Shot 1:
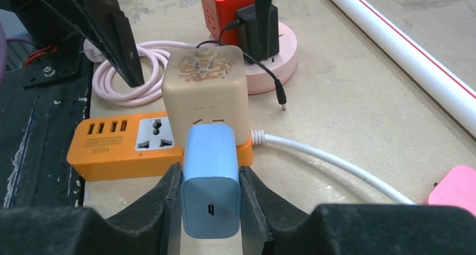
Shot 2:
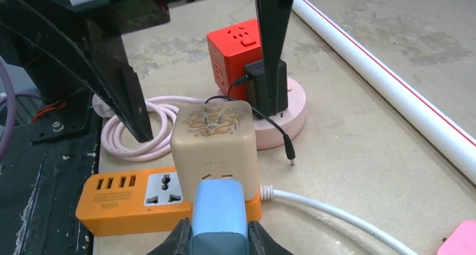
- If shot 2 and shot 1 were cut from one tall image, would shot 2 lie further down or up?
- up
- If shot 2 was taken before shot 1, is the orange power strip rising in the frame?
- yes
